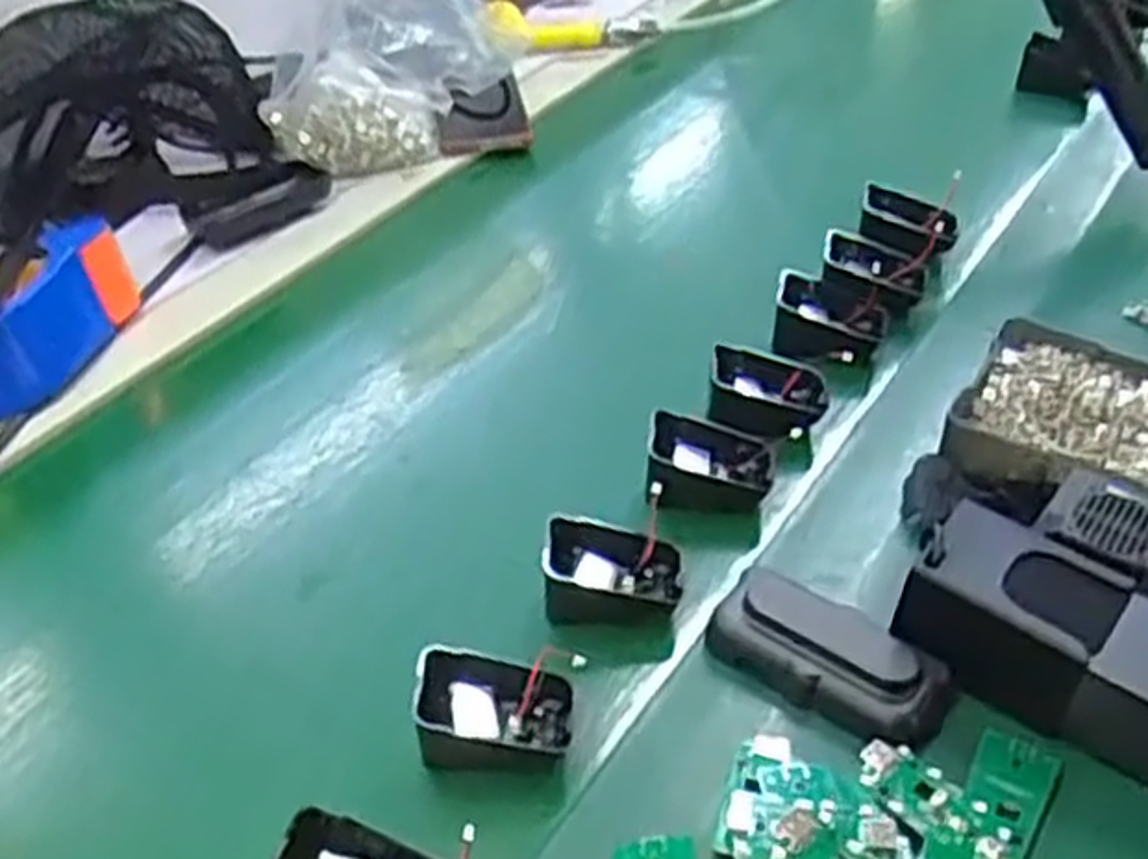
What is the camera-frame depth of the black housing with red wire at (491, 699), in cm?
53.1
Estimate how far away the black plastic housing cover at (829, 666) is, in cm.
55.1
